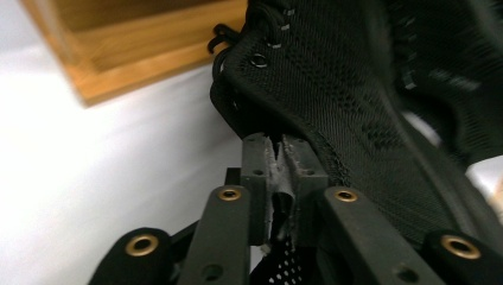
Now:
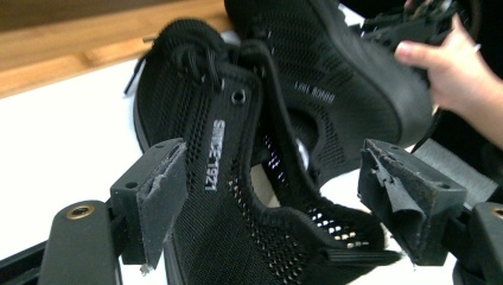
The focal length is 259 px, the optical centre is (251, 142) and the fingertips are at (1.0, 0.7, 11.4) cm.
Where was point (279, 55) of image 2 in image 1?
[418, 42]
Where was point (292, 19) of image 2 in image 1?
[437, 7]
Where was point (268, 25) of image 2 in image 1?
[409, 12]
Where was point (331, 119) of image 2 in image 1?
[472, 106]
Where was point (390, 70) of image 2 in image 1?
out of view
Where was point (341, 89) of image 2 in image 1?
[488, 78]
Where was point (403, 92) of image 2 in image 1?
out of view
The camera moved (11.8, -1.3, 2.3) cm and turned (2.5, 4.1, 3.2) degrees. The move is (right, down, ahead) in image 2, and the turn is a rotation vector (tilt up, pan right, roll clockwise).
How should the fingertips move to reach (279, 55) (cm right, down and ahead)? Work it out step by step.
In image 1: (418, 42)
Lens distortion: small
Corrected for the turn = (418, 42) rotated by (-2.5, -4.1, -3.2) degrees = (385, 50)
Shift in x = 385 - 279 = 106 px
Pixels from centre = 385 - 251 = 134 px
Depth = (focal length · move right - pixels from centre · move ahead) / shift = (259 · 11.8 - 134 · 2.3) / 106 = (3056.2 - 308.2) / 106 = 2748 / 106 = 25.9 cm
Right of the camera = (x - centre x) · depth / focal length = (279 - 251) · 25.9 / 259 = 2.8 cm
Down from the camera = (y - centre y) · depth / focal length = (55 - 142) · 25.9 / 259 = -8.7 cm
From the fingertips = (right, down, depth) - fingertips = (2.8, -8.7, 25.9) - (1.0, 0.7, 11.4) = (1.8, -9.4, 14.5) cm
Is that point where the fingertips would close? no
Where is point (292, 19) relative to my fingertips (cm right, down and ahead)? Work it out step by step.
In image 1: (437, 7)
Lens distortion: small
Corrected for the turn = (437, 7) rotated by (-2.5, -4.1, -3.2) degrees = (400, 18)
Shift in x = 400 - 292 = 108 px
Pixels from centre = 400 - 251 = 149 px
Depth = (focal length · move right - pixels from centre · move ahead) / shift = (259 · 11.8 - 149 · 2.3) / 108 = (3056.2 - 342.7) / 108 = 2713.5 / 108 = 25.1 cm
Right of the camera = (x - centre x) · depth / focal length = (292 - 251) · 25.1 / 259 = 4.0 cm
Down from the camera = (y - centre y) · depth / focal length = (19 - 142) · 25.1 / 259 = -11.9 cm
From the fingertips = (right, down, depth) - fingertips = (4.0, -11.9, 25.1) - (1.0, 0.7, 11.4) = (3.0, -12.6, 13.7) cm
Is that point where the fingertips would close? no
